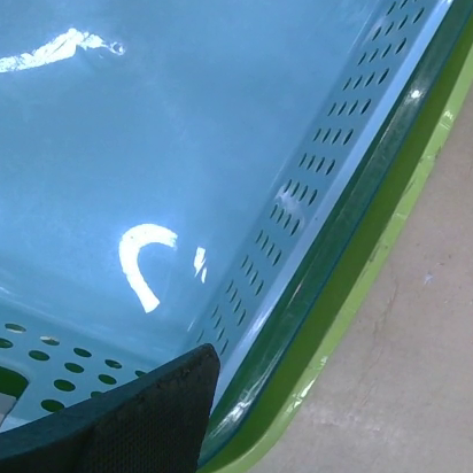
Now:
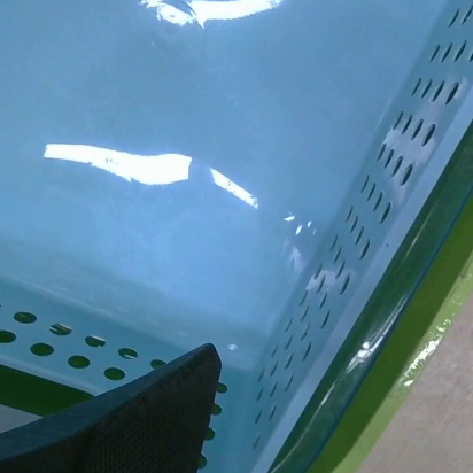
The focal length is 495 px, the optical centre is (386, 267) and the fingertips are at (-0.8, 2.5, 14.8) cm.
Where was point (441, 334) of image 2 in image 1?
[345, 331]
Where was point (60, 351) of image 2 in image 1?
out of view
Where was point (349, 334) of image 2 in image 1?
[266, 324]
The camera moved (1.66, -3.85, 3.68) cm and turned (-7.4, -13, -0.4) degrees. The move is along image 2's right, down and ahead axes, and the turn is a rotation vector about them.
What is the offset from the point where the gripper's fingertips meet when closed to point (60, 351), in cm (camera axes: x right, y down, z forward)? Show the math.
In image 1: out of view, so can't triangulate
Depth by eye ≈ 20.7 cm
Right of the camera ≈ -13.8 cm
Down from the camera ≈ 3.6 cm
From the fingertips = (right, down, depth) - fingertips = (-13.8, 3.6, 20.7) - (-0.8, 2.5, 14.8) = (-13.0, 1.1, 5.9) cm
Between the fingers? no
